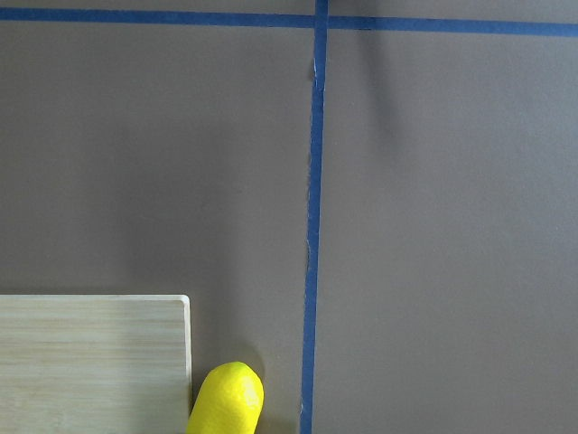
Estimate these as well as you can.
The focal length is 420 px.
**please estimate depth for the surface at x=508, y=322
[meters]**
0.352 meters.

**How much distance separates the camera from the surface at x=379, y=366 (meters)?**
0.355 meters.

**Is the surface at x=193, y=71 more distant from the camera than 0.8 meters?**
No.

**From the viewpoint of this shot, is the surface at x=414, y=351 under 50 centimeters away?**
Yes.

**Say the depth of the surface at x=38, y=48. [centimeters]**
34.0 centimeters.

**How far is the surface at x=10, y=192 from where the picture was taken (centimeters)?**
34.8 centimeters.

